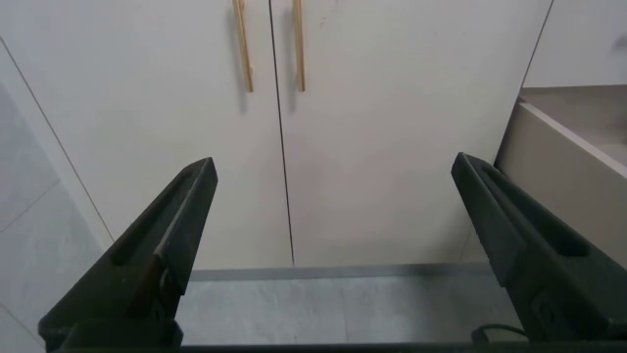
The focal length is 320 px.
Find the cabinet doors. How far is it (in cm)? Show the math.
Position in the image: (393, 117)
Edges: (283, 132), (503, 132)
Apparent size = 503 − 283 = 220 px
True size ≈ 39.9 cm
Depth = focal length × true size / apparent size = 320 × 39.9 / 220 = 58.0 cm
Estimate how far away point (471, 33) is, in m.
0.480
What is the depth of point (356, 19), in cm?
46.4
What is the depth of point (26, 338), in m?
0.560
